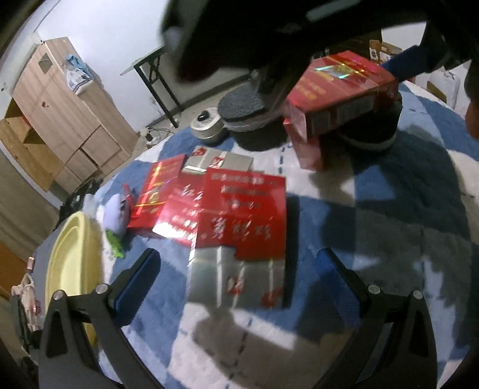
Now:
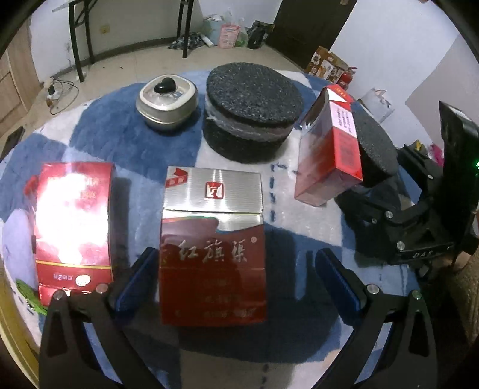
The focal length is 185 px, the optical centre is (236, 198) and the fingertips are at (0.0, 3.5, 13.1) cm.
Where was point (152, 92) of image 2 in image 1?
[196, 121]
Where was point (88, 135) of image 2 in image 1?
[168, 155]
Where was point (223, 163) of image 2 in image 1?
[245, 153]
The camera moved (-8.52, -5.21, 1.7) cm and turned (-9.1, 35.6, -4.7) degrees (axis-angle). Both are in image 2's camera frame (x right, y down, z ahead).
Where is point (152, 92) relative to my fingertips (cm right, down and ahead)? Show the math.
Same point in image 1: (196, 121)
Lens distortion: too large to triangulate
Estimated depth: about 11.3 cm
Right of the camera: about -6.4 cm
Down from the camera: about -8.1 cm
Offset = (right, down, depth) - fingertips = (-6.4, -8.1, 11.3) - (0.0, 3.5, 13.1) = (-6.4, -11.6, -1.8) cm
Would closing now pinch that exact spot? no
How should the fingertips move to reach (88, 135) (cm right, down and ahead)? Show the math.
Same point in image 1: (168, 155)
Lens distortion: too large to triangulate
Estimated depth: about 12.3 cm
Right of the camera: about -13.8 cm
Down from the camera: about -5.9 cm
Offset = (right, down, depth) - fingertips = (-13.8, -5.9, 12.3) - (0.0, 3.5, 13.1) = (-13.8, -9.4, -0.8) cm
Would closing now pinch that exact spot? no
